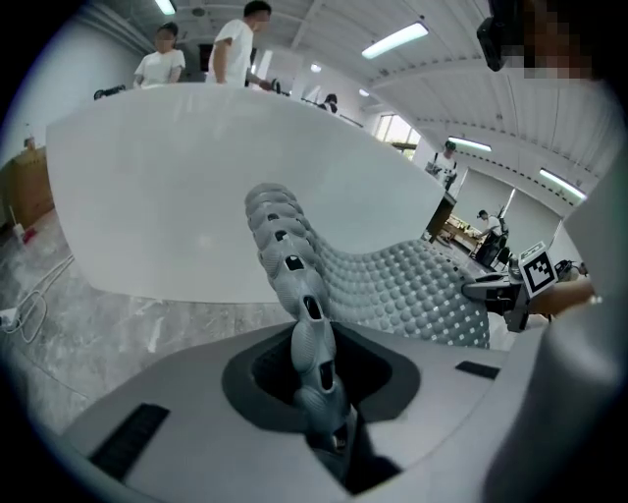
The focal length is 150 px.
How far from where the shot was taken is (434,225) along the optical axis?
1.674 m

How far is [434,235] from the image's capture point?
1.684 metres

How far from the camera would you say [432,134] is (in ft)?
9.679

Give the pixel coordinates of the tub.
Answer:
[397,293]

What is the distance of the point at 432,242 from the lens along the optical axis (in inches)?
67.40
